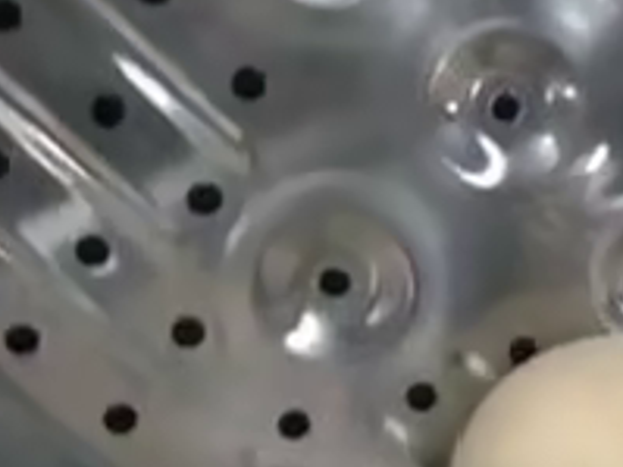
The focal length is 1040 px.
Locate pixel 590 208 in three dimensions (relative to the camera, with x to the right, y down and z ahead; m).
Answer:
(0.060, -0.006, 0.219)

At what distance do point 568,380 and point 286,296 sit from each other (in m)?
0.062

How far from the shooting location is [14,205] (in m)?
0.216

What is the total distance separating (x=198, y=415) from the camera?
226mm

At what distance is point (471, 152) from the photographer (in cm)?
21.6

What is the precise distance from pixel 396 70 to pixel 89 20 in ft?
0.188

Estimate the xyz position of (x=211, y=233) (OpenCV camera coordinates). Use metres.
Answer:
(-0.019, 0.000, 0.218)

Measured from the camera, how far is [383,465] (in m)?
0.228

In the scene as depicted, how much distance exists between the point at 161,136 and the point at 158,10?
0.93 inches

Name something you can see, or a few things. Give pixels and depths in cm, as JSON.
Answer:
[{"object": "perforated tray", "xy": [499, 89], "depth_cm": 21.4}, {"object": "baozi", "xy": [618, 462], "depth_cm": 20.2}]

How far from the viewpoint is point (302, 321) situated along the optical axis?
22.2 centimetres

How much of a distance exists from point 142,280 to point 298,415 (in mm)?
43

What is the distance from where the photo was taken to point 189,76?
0.212 m

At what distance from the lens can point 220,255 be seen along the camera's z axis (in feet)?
0.720

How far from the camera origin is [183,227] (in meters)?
0.218
